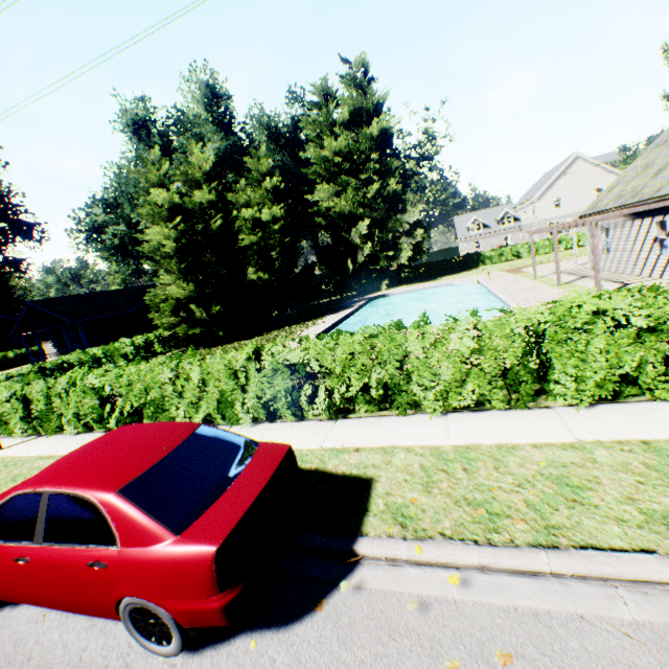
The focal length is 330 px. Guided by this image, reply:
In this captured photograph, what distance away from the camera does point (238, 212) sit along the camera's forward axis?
29.5 m

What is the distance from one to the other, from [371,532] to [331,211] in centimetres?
3794

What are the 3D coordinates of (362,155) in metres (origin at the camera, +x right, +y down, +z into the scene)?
(2.96, -19.13, 35.69)

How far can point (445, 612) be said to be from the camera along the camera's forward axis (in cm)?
300

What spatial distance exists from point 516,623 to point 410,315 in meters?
29.1

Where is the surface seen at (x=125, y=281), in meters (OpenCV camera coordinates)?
(-49.64, -12.57, 79.62)

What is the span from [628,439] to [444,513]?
9.48 feet

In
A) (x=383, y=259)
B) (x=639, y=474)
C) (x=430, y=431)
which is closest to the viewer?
(x=639, y=474)

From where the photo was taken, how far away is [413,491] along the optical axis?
14.6 feet

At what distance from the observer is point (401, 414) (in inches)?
260

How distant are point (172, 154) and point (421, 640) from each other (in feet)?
156

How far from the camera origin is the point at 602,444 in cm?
459

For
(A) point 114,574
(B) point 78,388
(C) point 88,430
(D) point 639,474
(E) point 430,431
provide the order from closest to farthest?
(A) point 114,574 → (D) point 639,474 → (E) point 430,431 → (B) point 78,388 → (C) point 88,430

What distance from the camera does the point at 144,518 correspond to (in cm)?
302

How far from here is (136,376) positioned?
8688mm

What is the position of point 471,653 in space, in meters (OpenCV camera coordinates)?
(1.09, 2.53, 2.65)

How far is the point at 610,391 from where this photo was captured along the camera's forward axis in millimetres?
5621

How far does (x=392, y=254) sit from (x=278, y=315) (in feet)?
46.4

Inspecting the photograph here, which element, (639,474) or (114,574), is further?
(639,474)

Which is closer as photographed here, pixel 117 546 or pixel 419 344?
pixel 117 546

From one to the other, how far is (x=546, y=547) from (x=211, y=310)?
2052 centimetres

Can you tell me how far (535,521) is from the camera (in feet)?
11.8

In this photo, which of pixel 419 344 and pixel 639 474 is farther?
pixel 419 344
